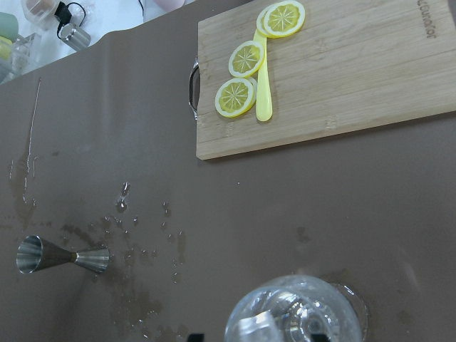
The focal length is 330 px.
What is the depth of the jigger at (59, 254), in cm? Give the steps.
Actual span ≈ 12.2 cm
Edges: (17, 254), (109, 254)
Span in the image = 109 − 17 = 92 px
Depth = focal length × actual span / span in the image = 330 × 12.2 / 92 = 43.8 cm
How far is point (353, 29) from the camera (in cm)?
41.2
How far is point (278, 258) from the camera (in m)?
0.387
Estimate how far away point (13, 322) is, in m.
0.550
